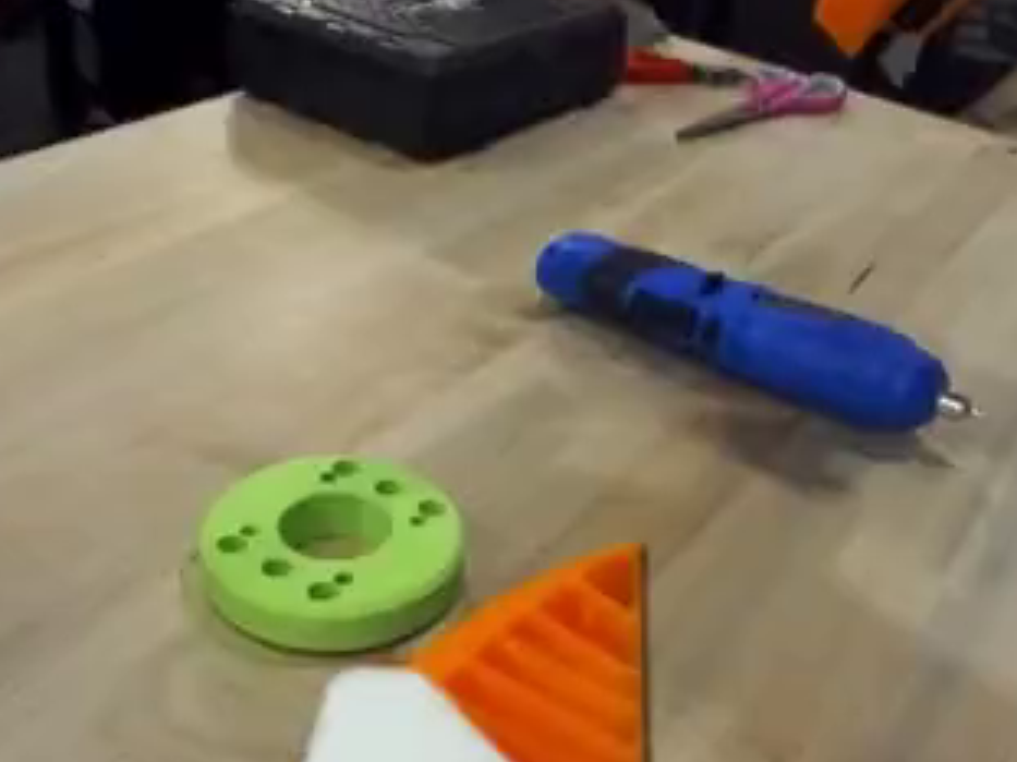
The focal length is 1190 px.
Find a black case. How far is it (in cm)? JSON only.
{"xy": [433, 57], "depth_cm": 69.0}
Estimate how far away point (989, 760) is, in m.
0.391
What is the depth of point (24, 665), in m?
0.365
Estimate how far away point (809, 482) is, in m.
0.506
